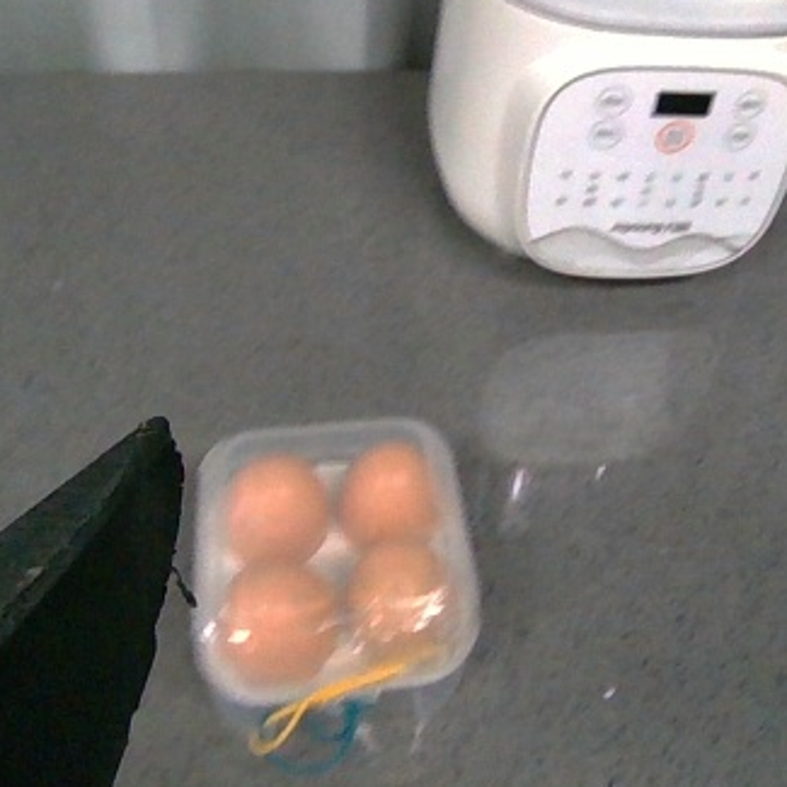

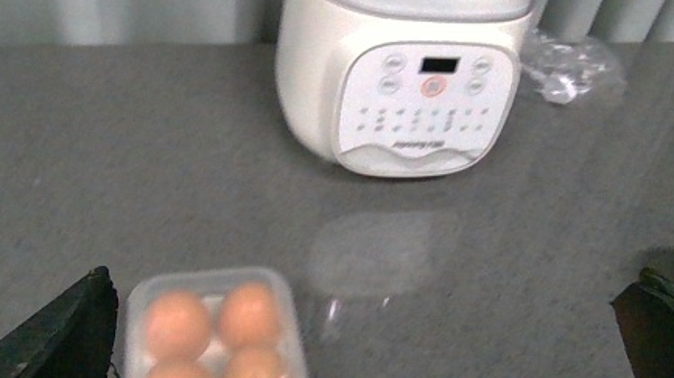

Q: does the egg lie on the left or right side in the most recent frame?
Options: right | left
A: left
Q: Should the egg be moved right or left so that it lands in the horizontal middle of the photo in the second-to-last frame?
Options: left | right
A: right
